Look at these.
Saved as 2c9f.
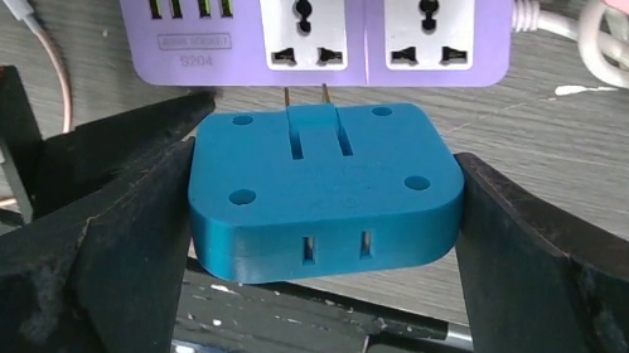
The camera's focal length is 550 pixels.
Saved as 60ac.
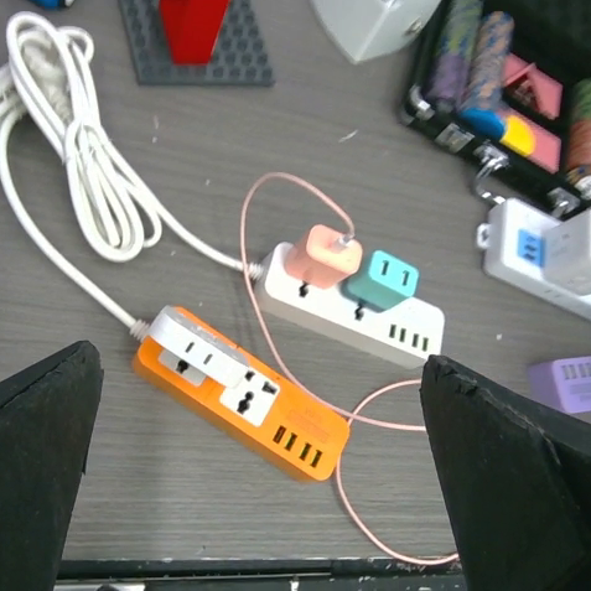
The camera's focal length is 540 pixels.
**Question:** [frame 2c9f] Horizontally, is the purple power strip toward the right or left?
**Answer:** left

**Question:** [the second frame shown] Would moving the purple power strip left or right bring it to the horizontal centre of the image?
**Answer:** left

